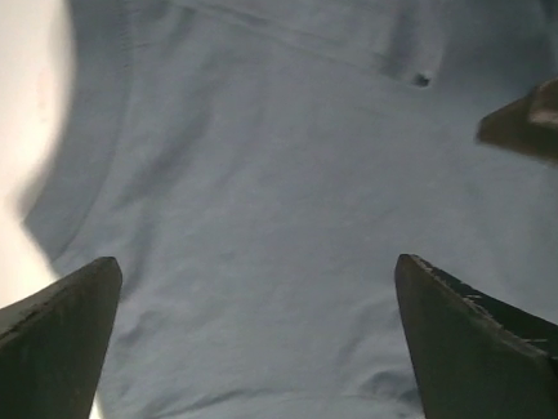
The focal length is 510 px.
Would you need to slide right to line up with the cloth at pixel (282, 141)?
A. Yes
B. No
A
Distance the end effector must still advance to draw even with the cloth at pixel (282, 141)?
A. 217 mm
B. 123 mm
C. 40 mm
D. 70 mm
B
